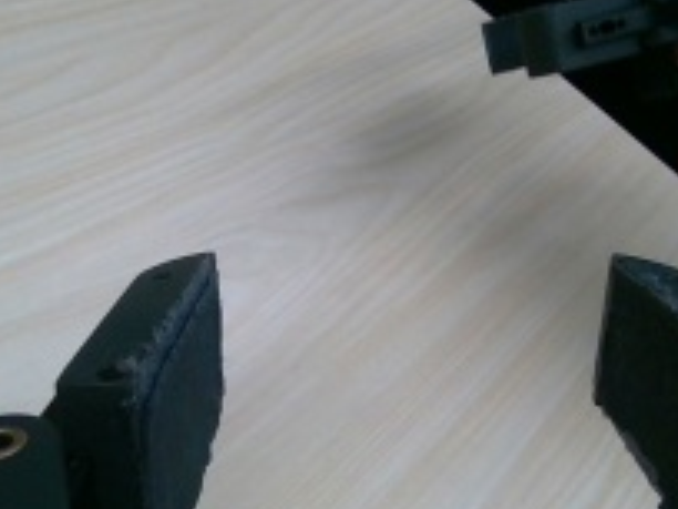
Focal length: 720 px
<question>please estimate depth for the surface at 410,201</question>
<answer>37.2 cm</answer>
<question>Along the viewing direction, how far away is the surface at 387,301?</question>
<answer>32.4 cm</answer>
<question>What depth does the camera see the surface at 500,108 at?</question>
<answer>45.7 cm</answer>
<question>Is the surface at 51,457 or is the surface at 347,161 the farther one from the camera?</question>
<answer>the surface at 347,161</answer>
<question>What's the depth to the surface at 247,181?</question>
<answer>33.7 cm</answer>
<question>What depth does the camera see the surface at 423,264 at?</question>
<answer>34.7 cm</answer>
